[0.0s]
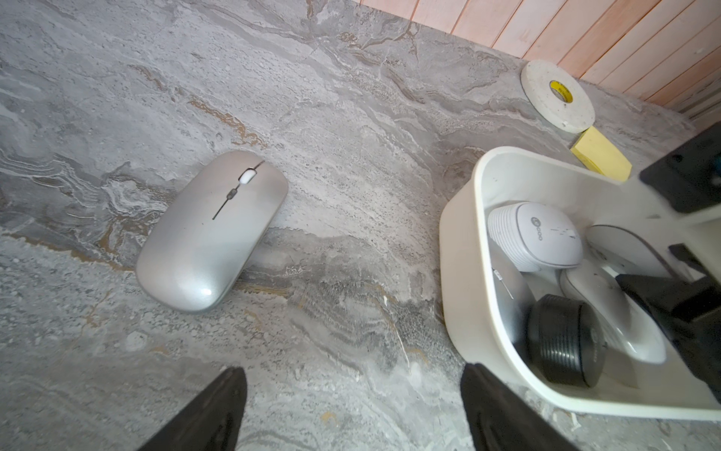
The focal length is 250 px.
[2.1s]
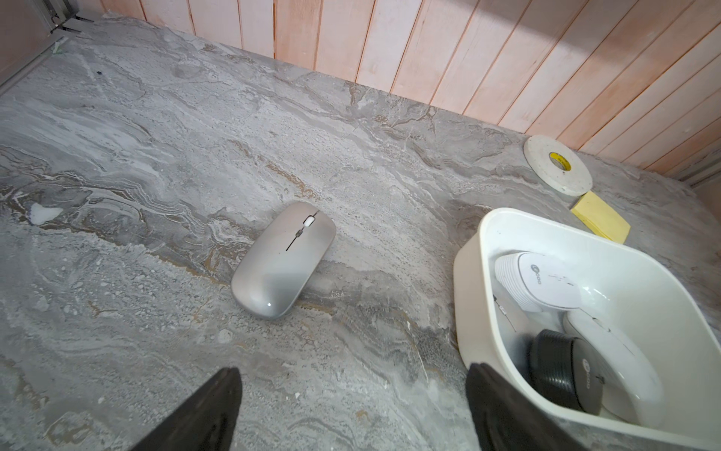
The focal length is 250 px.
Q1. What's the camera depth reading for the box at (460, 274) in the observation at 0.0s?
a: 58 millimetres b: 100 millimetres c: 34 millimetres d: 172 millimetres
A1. d

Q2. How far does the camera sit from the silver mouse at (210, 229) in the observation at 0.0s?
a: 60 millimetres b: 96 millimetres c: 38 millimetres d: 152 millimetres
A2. d

